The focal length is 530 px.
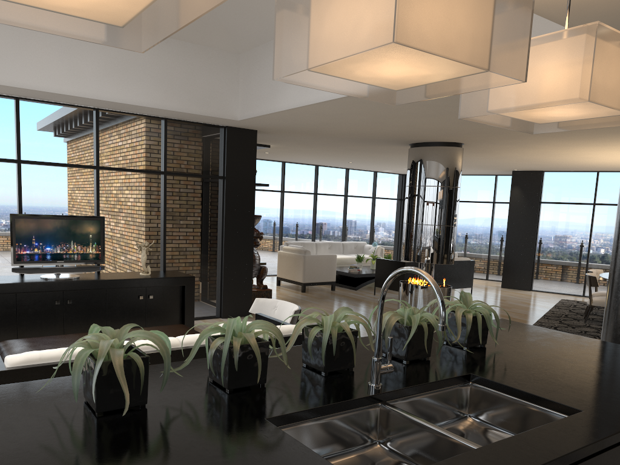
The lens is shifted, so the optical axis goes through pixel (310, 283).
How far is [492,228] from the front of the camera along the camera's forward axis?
13.9 meters

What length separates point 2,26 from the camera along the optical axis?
531 cm

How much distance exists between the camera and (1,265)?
616 centimetres

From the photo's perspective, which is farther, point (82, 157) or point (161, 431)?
point (82, 157)

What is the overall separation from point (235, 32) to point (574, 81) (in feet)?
17.3

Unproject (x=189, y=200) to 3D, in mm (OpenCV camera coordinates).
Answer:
(-1658, -1153, 7373)

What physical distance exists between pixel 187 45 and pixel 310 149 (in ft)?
12.6

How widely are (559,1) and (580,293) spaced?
34.4ft

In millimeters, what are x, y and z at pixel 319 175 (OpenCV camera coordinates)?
(236, -2723, 13420)

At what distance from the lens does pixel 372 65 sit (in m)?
1.58

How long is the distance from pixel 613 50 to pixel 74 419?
6.76ft

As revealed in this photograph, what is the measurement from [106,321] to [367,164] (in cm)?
806

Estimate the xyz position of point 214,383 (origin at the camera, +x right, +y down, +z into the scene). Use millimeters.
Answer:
(-312, 325, 1738)

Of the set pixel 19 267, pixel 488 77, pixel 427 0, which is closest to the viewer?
pixel 427 0

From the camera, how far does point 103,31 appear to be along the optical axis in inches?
54.6

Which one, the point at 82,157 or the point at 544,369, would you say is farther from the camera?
the point at 82,157

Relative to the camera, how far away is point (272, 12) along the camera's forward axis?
18.2 ft

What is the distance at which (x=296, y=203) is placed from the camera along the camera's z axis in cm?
1314

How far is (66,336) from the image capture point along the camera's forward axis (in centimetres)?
454

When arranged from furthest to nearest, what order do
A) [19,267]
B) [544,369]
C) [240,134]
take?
[240,134] > [19,267] > [544,369]

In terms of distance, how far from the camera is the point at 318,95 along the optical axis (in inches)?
217

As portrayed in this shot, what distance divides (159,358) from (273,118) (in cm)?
427
